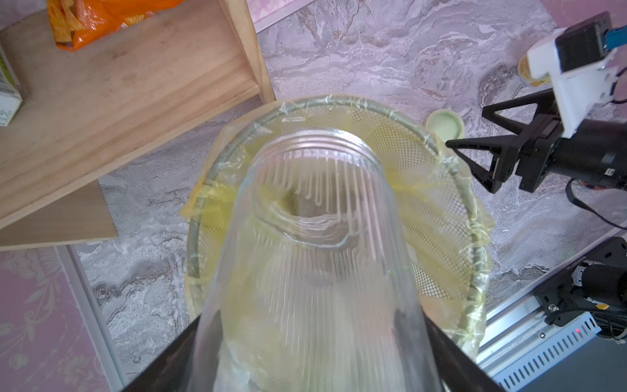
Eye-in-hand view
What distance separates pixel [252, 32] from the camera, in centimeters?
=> Somewhere near 18.0 cm.
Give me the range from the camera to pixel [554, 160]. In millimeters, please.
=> Close to 233 mm.
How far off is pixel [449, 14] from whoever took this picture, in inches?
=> Around 19.2 in.
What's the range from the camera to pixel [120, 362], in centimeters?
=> 41.6 cm.
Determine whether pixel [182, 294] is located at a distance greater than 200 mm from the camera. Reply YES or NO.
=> YES.
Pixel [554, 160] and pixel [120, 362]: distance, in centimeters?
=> Around 72.9 cm.
